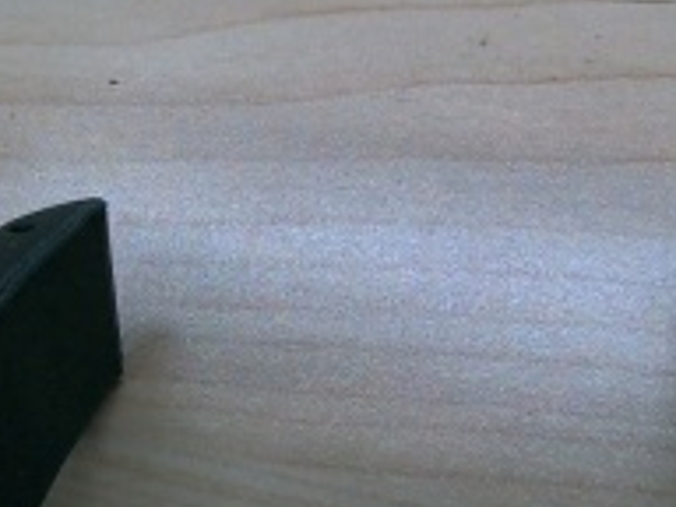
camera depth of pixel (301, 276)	14.3 cm
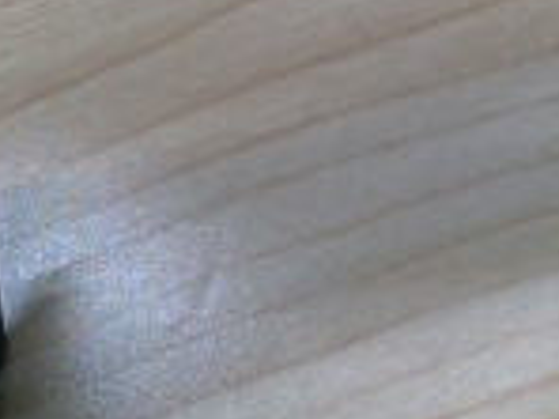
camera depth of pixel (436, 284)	12.6 cm
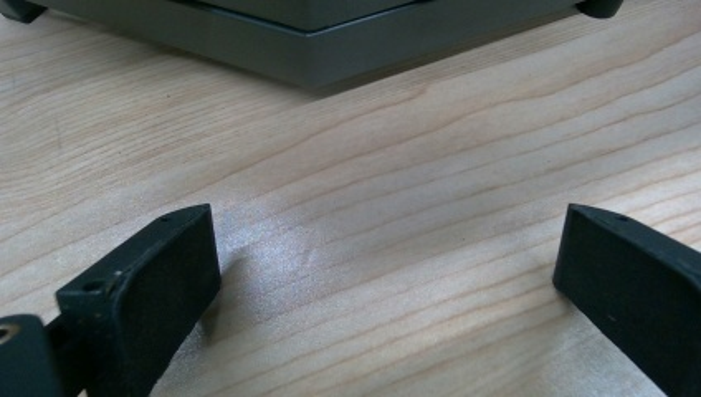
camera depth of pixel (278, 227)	13.2 cm
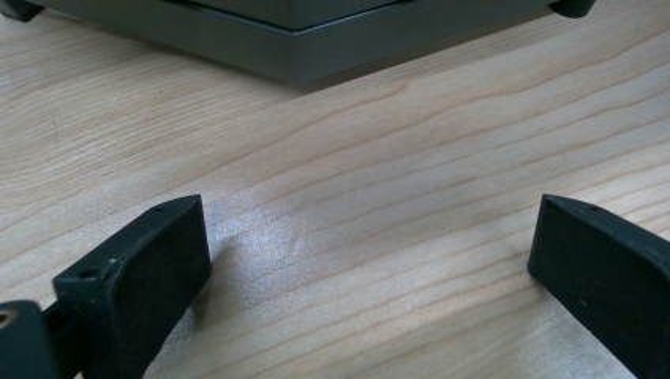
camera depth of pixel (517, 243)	12.5 cm
